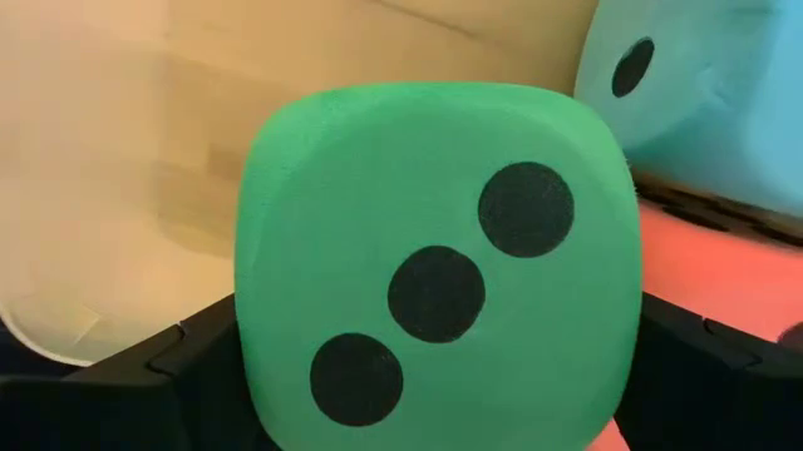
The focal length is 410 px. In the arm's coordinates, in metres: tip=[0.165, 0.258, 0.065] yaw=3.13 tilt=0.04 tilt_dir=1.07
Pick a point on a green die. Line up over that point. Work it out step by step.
Green die: pixel (439, 263)
Spot straight below the gripper: (439, 292)
Gap right in the picture ≈ -0.003 m
Gap up in the picture ≈ 0.025 m
Picture right, in the arm's axes = (cos(yaw), sin(yaw)) = (cos(3.13), sin(3.13)) = (-1.000, 0.012)
Picture up, in the arm's axes = (-sin(yaw), cos(yaw)) = (-0.012, -1.000)
Move = gap right · picture right + gap up · picture up = -0.003 · (-1.000, 0.012) + 0.025 · (-0.012, -1.000) = (0.003, -0.025) m
Goal = tip + move = (0.165, 0.258) + (0.003, -0.025) = (0.168, 0.233) m
Length of the move = √(0.003² + (-0.025)²) = 0.025 m
Lined up before moving (within 0.02 m)? 0.025 ≥ 0.02, so no
